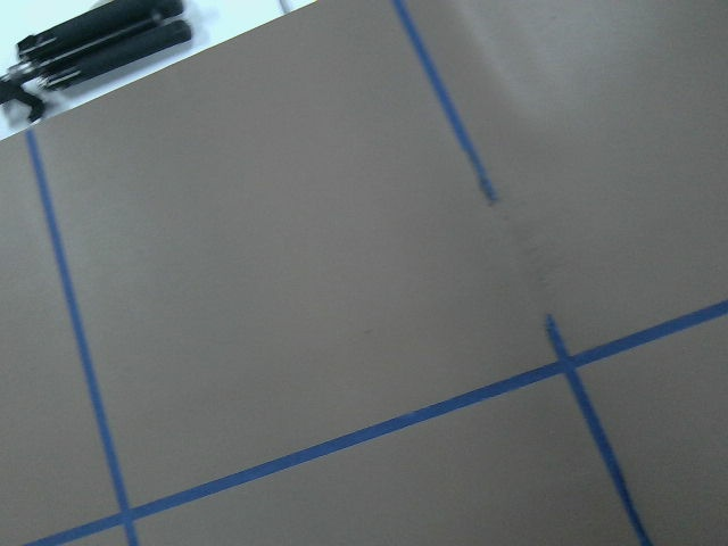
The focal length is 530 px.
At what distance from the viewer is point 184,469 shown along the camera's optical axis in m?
0.46

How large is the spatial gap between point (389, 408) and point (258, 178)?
0.24 meters

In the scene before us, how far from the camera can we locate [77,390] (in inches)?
19.29

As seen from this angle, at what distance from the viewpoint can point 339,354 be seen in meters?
0.46

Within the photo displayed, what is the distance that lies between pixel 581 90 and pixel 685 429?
28.9cm

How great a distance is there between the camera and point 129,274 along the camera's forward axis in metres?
0.50

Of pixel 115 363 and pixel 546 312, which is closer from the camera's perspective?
pixel 546 312

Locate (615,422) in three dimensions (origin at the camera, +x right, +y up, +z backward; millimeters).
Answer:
(195, -114, -411)

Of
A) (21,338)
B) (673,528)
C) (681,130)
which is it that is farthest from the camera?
(21,338)

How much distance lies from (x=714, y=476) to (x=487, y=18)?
1.384 ft

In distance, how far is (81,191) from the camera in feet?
1.72

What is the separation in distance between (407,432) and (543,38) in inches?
14.32

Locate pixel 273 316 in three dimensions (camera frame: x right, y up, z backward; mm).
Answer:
(-81, -36, -471)

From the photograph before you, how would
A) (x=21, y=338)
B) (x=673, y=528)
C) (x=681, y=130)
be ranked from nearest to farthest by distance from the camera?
(x=673, y=528) < (x=681, y=130) < (x=21, y=338)

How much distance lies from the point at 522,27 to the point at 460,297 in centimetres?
25.0

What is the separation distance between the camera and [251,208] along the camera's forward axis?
490 millimetres

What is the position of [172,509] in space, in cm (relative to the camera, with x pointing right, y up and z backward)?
(-16.7, -20.2, -45.9)

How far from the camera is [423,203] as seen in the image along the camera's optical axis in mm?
464

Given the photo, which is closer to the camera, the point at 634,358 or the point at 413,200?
the point at 634,358

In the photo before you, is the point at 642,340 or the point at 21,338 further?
the point at 21,338

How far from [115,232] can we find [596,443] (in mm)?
464

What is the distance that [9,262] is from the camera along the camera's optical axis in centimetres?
52.3

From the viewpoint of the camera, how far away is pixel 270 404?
45.9 cm
